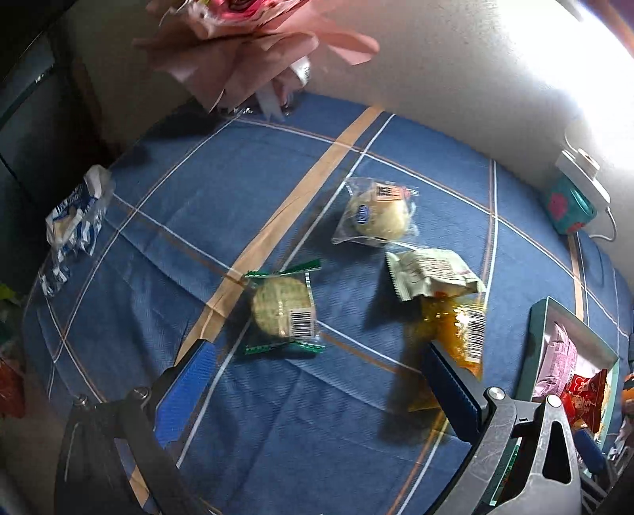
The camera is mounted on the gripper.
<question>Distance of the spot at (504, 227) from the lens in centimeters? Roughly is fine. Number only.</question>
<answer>25</answer>
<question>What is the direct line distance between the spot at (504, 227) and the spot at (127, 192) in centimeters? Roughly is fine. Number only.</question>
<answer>55</answer>
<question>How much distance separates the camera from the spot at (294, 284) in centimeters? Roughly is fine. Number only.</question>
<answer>20</answer>
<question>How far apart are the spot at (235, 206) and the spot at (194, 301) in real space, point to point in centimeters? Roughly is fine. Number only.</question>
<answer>12</answer>
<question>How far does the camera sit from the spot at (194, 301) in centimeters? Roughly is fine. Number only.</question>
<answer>21</answer>
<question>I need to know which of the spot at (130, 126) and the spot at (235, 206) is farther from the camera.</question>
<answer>spot at (130, 126)</answer>
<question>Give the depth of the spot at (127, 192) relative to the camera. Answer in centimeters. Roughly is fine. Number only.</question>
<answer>28</answer>
